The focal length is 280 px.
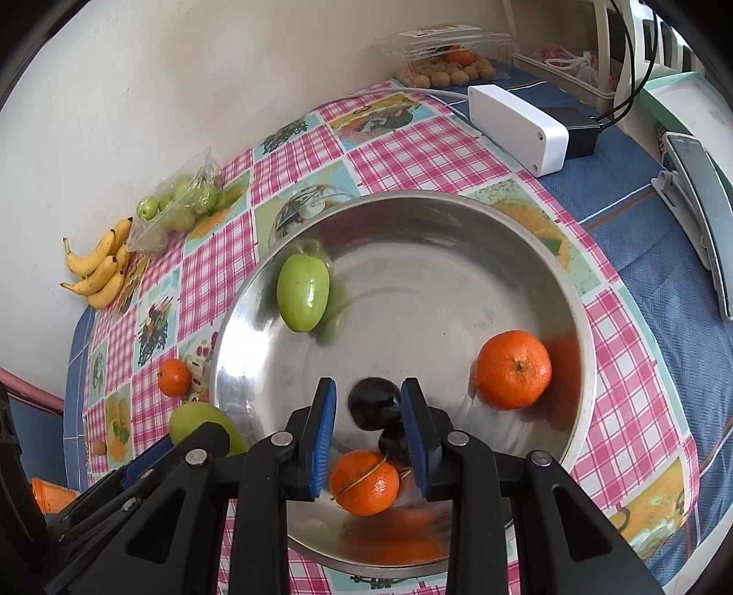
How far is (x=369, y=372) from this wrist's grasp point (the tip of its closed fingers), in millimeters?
42

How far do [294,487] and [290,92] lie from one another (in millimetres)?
487

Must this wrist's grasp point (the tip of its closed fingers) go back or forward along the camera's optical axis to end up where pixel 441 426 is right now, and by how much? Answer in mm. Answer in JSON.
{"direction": "back", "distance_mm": 43}

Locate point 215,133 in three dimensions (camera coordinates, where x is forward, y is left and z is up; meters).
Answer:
(0.344, 0.246, 0.298)

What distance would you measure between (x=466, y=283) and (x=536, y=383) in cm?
8.1

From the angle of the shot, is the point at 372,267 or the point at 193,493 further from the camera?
the point at 372,267

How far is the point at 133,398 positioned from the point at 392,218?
367mm

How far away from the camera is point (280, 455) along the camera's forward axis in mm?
70

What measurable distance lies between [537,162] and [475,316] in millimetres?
144

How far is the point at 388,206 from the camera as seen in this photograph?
7.17 inches

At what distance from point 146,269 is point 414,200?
44.0 cm

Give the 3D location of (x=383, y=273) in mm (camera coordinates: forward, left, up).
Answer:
(194, -13, 29)

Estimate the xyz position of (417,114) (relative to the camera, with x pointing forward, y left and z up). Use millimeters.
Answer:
(259, -60, 230)

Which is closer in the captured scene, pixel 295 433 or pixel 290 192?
pixel 295 433

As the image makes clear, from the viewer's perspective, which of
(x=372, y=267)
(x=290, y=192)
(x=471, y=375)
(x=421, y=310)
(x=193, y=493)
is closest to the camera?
(x=193, y=493)

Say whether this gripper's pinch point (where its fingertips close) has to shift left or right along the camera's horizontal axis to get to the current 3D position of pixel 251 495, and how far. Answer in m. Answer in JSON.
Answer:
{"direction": "left", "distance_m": 0.028}

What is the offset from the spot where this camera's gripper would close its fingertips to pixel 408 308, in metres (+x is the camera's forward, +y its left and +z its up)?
(0.050, -0.027, 0.041)

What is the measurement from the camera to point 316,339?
0.634 feet

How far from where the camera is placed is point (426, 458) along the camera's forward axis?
71mm

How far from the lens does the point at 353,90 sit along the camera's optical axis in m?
0.347

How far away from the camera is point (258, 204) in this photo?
0.287 meters

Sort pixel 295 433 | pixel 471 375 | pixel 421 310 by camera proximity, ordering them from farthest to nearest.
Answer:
pixel 421 310
pixel 471 375
pixel 295 433

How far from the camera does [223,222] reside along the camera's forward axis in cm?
30.0

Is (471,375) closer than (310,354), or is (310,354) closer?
(471,375)

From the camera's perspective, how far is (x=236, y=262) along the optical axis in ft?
0.862

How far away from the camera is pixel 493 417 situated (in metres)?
0.135

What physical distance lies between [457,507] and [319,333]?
153 mm
